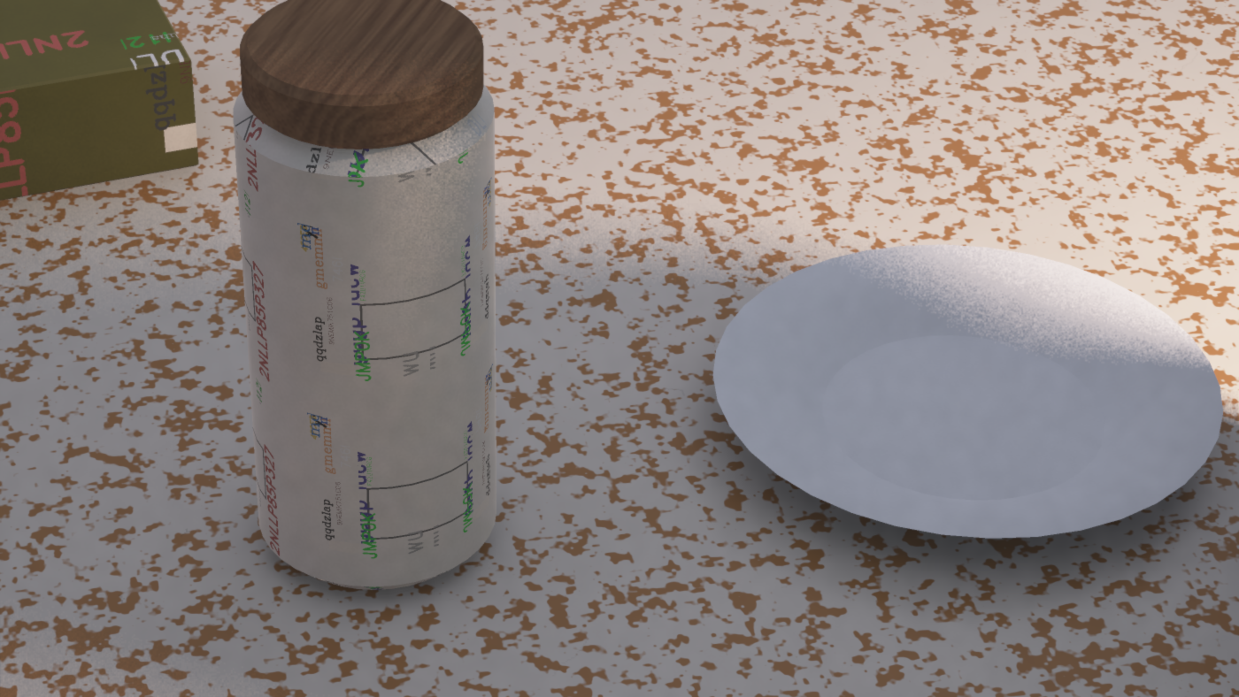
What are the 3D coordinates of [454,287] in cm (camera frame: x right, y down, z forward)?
(-4.1, -1.5, 73.3)

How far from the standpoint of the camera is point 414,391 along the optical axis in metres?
0.743

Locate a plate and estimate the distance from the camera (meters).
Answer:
(967,391), 0.858 meters

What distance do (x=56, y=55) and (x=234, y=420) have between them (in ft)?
0.537

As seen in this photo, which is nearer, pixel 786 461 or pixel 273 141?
pixel 273 141

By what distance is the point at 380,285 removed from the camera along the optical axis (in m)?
0.722

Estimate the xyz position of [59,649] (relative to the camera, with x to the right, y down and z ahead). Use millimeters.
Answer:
(-146, 78, 761)

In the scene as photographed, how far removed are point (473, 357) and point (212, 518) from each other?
0.103m

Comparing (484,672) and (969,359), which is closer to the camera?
(484,672)

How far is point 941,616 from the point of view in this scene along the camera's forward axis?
0.780m

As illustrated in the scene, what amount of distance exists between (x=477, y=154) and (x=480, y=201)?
15 millimetres

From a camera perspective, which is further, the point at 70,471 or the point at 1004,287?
the point at 1004,287

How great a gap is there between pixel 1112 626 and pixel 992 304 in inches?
5.54

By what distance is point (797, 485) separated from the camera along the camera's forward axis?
0.799m

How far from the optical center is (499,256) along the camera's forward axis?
92.1cm

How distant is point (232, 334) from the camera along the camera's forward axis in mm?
882

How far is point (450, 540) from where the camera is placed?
77.7 centimetres

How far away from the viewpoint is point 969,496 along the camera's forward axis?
81.6 centimetres
